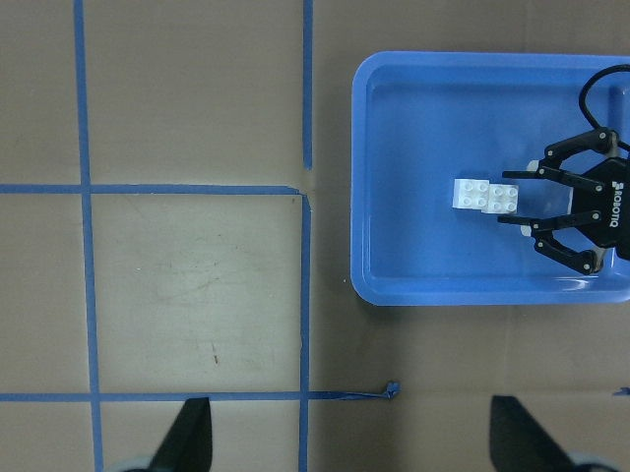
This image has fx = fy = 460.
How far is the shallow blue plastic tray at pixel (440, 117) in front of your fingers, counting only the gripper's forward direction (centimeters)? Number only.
36.3
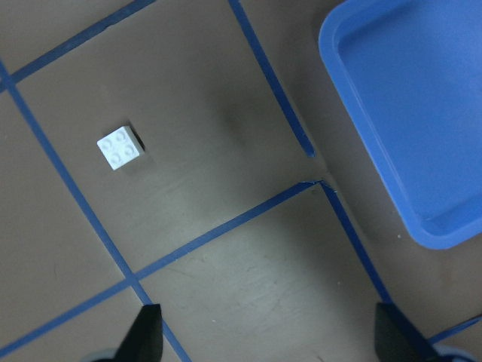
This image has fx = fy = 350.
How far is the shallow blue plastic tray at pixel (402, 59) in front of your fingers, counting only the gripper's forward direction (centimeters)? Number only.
21.4
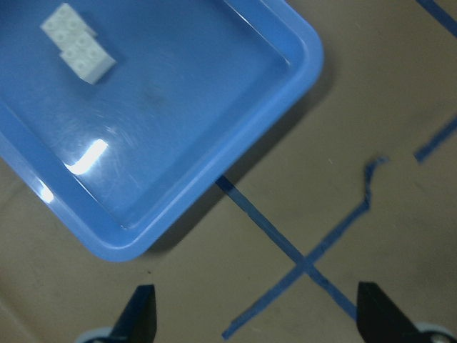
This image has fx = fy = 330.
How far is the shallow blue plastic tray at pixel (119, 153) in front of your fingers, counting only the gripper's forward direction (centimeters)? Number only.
16.3
